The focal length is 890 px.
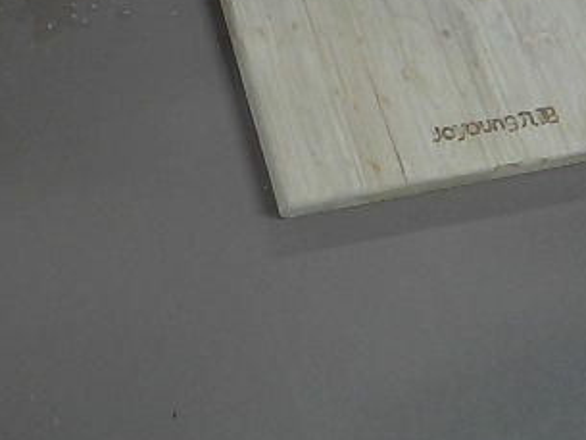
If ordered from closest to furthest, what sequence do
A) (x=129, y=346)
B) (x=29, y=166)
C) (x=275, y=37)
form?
(x=129, y=346) < (x=29, y=166) < (x=275, y=37)

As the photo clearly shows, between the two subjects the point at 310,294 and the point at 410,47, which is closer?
the point at 310,294

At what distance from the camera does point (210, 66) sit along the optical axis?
477 millimetres

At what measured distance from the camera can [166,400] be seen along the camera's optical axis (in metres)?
0.406

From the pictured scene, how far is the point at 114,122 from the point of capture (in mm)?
456

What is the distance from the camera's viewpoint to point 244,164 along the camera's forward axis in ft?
1.500

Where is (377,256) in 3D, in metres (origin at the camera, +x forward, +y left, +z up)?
(0.448, -0.042, -0.018)

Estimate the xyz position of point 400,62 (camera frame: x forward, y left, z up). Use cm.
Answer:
(47.5, -5.7, 8.4)

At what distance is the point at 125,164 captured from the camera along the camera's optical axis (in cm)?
44.7

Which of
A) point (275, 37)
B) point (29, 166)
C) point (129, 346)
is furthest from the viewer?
point (275, 37)

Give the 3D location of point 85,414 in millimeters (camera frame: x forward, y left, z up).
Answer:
(399, 93, -87)

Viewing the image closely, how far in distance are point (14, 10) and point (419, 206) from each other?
0.797 ft

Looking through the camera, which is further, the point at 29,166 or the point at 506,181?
the point at 506,181

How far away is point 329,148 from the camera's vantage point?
0.449 m

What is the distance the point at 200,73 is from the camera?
474mm

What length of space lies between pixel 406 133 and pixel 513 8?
0.106m

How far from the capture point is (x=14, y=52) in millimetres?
463

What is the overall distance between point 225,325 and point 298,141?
0.327 feet

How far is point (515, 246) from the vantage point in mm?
461

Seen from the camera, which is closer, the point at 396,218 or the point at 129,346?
the point at 129,346

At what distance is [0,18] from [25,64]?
0.108 feet

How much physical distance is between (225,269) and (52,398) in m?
0.100

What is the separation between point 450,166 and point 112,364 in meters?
0.193
